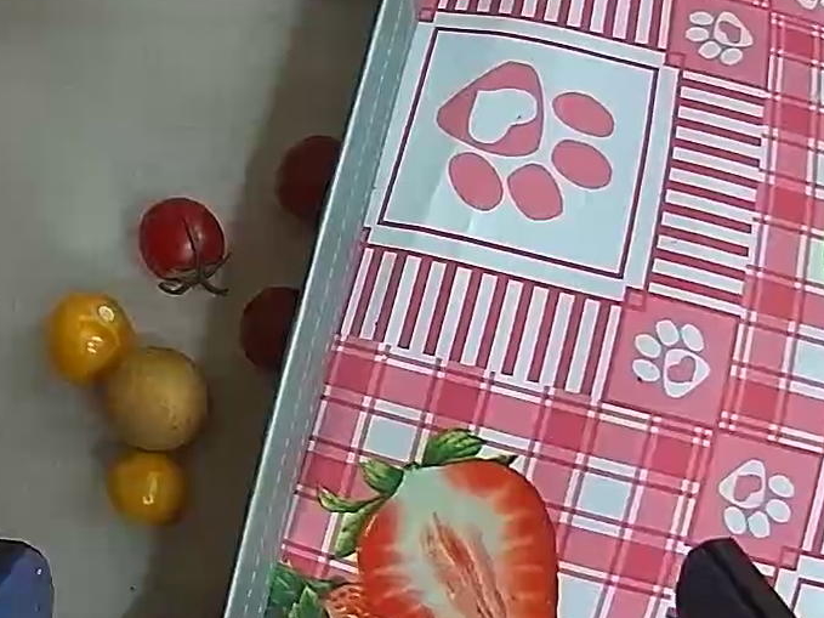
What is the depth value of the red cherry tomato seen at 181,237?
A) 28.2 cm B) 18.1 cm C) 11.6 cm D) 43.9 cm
B) 18.1 cm
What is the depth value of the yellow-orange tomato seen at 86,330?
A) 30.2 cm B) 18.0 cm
B) 18.0 cm
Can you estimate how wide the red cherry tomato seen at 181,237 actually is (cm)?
2.3 cm
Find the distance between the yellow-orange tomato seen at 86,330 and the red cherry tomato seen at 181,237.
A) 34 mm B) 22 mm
A) 34 mm
